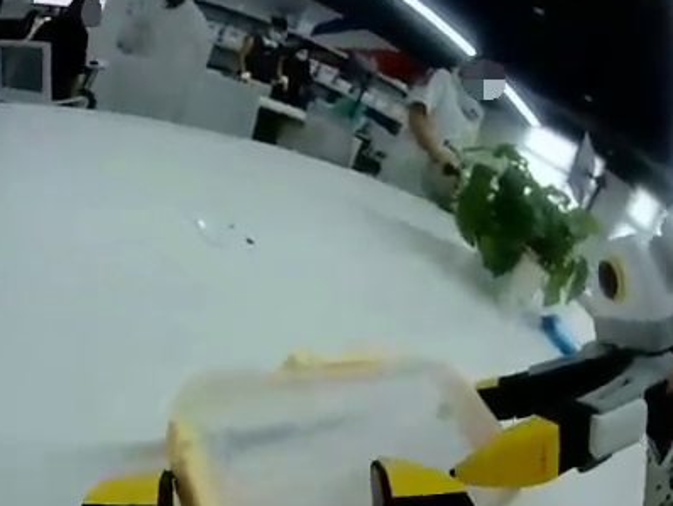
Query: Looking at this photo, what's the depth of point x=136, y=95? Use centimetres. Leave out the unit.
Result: 75.3
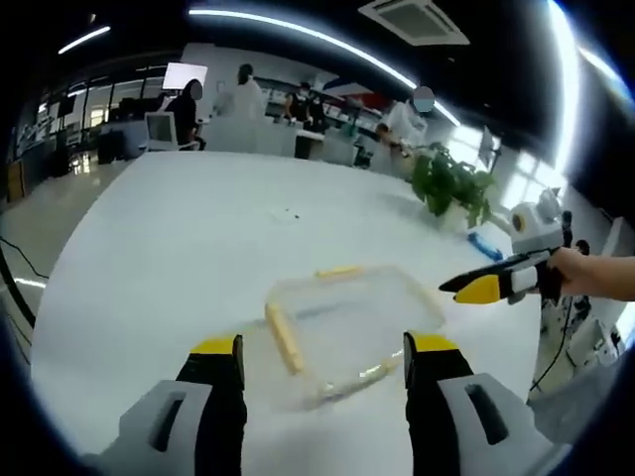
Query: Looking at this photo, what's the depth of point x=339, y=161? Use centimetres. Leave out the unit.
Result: 257.0
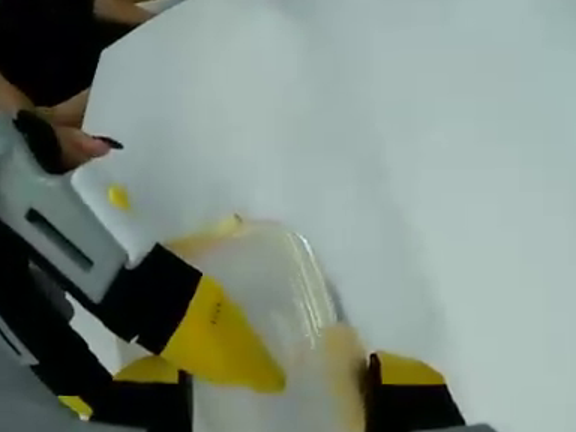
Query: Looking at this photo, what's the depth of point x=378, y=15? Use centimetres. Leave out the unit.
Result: 27.0
